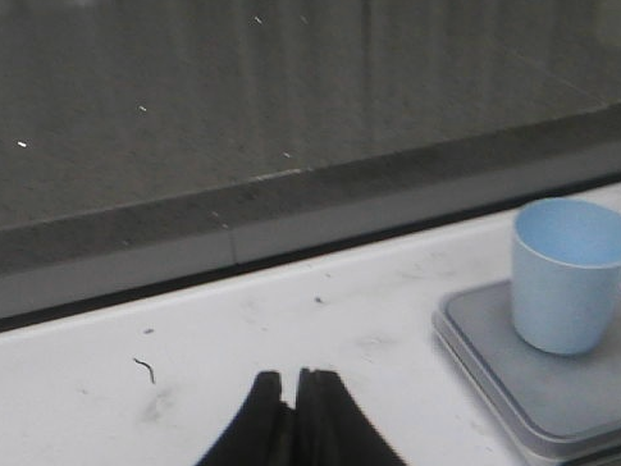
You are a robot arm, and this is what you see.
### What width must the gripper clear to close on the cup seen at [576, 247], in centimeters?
That'd be about 6.8 cm.

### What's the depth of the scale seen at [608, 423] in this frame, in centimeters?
Somewhere near 38.1 cm.

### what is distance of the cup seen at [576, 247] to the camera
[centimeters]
The camera is 42.5 cm from the cup seen at [576, 247].

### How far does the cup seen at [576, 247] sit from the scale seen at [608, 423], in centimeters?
The distance is about 11.6 cm.

